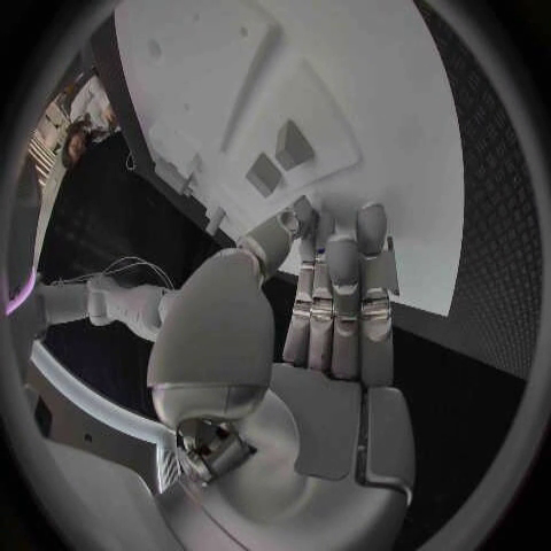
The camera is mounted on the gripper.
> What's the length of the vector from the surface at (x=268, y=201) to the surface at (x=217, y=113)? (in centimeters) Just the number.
8.8
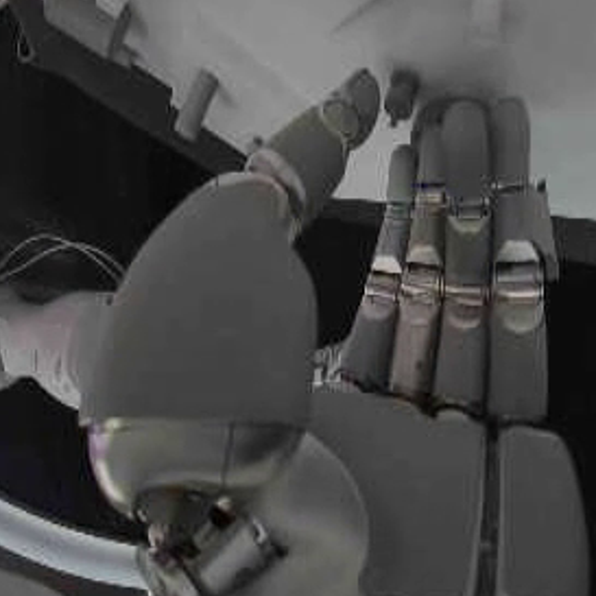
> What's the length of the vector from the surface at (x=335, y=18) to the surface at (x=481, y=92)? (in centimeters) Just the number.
6.6
